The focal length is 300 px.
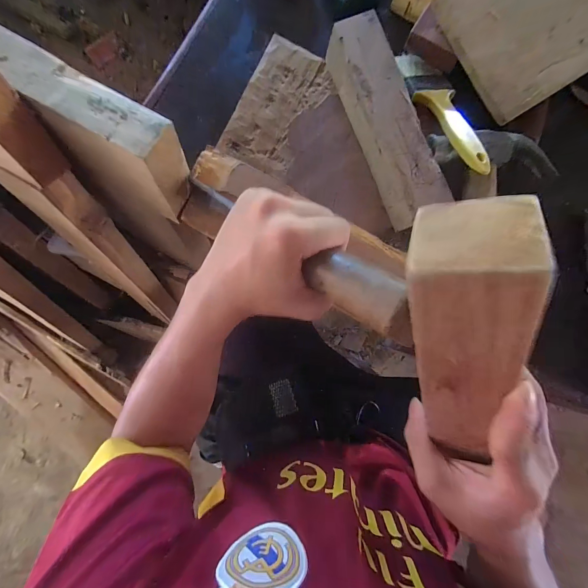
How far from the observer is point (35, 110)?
0.743 feet

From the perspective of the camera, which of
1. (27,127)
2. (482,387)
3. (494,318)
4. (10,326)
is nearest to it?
(494,318)

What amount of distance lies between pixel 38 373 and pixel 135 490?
94.7 cm

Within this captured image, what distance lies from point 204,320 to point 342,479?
0.682 ft

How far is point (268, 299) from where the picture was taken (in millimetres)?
198

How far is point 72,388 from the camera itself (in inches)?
36.77

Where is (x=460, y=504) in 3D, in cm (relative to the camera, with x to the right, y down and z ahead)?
(11.4, 14.5, 20.6)

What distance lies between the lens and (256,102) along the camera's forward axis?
0.301 metres

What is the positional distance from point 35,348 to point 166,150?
995mm

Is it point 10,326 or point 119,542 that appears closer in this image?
point 119,542

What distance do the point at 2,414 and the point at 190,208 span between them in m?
1.147

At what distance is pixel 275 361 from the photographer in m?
0.441

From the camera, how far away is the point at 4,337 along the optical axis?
3.006ft

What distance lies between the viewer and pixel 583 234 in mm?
329

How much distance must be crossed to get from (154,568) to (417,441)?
19.9cm

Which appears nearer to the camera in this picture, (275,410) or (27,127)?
(27,127)

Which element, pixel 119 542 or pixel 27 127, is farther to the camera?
pixel 27 127

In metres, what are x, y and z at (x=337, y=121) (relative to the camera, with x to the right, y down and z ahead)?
(0.044, -0.177, 0.307)

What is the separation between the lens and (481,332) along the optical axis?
12.5cm

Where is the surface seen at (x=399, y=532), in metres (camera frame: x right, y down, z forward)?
(0.094, 0.214, 0.268)

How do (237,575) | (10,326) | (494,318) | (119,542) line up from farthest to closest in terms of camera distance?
(10,326) > (119,542) > (237,575) > (494,318)

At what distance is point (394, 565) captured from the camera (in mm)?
231

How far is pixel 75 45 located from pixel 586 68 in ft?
4.730
